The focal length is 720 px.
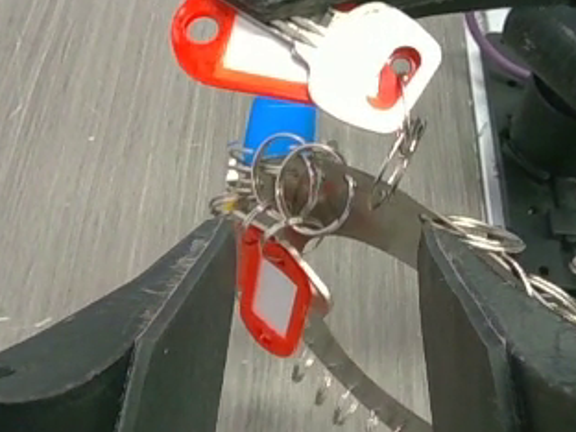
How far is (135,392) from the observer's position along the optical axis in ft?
0.249

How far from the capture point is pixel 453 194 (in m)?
0.438

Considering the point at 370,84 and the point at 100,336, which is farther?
the point at 370,84

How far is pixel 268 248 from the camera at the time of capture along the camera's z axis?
18.0 centimetres

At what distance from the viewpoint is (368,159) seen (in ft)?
1.474

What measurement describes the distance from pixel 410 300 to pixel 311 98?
11.14 inches

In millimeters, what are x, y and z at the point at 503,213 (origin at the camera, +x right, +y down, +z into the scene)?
(130, -2, 432)

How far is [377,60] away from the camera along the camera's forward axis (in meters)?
0.132

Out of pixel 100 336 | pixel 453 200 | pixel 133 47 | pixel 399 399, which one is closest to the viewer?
pixel 100 336

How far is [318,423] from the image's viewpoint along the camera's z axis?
1.194 ft

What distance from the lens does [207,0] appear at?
0.136 m

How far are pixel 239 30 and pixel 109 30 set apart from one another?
395 mm

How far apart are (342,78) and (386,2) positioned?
2.1 cm

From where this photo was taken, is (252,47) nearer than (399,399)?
Yes

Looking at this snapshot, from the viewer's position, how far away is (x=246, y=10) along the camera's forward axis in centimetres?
13.3

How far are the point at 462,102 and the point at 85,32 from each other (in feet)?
0.861

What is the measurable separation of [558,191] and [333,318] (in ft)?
0.514

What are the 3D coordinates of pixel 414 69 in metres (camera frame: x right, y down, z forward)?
(0.024, -0.028, 0.134)

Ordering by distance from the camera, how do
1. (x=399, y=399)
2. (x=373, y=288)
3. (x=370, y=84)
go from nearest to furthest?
(x=370, y=84) → (x=399, y=399) → (x=373, y=288)

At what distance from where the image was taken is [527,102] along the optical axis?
1.340ft

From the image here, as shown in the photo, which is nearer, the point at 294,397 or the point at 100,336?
the point at 100,336

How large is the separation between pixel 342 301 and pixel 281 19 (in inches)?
11.00

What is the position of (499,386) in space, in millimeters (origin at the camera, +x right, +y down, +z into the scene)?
(22, 18, 76)
